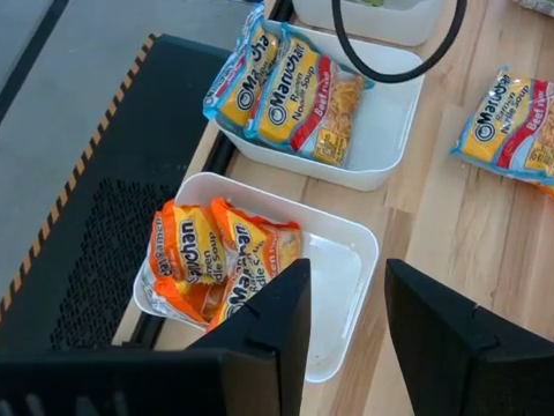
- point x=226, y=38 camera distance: 61.3 in.
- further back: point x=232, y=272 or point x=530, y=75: Point x=530, y=75.
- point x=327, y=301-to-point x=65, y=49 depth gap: 50.1 in.
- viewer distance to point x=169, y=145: 56.2 in.
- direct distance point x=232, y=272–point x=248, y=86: 7.1 in.
